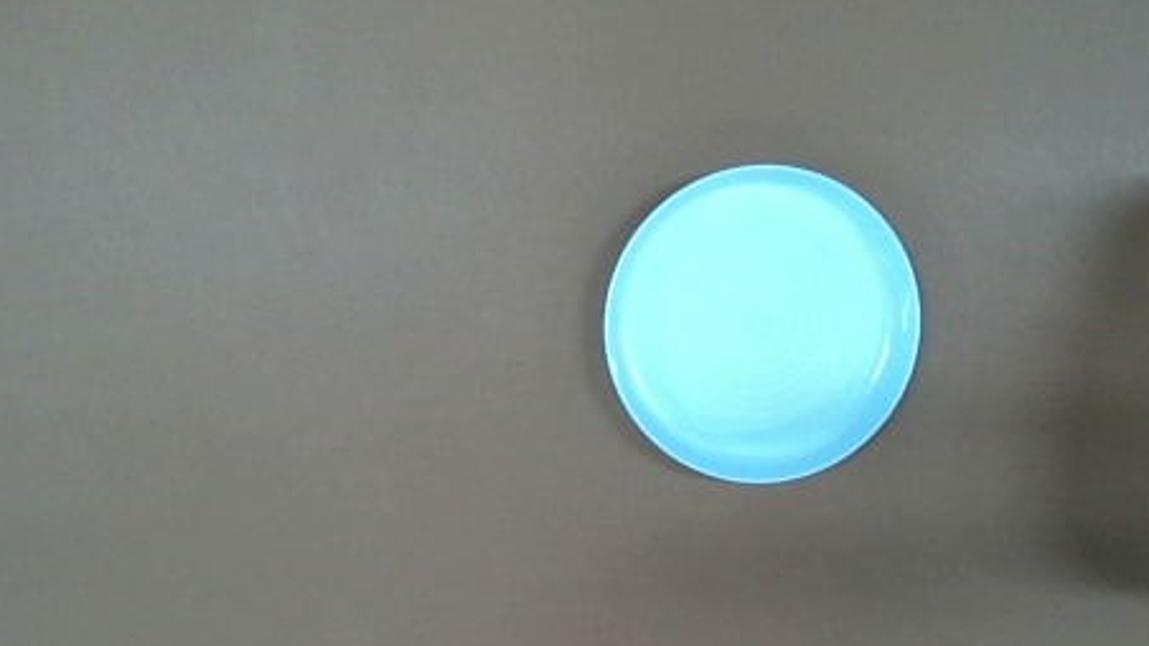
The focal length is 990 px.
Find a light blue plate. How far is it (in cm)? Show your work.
Position in the image: (763, 293)
Edge pixels: (762, 166), (762, 481)
Span in pixels = 481 - 166 = 315 px
Real span ≈ 18.5 cm
Depth = focal length · real span / span in pixels = 990 · 18.5 / 315 = 58.1 cm
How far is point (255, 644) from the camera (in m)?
0.62
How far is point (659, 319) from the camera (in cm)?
58.8
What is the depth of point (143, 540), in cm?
61.2
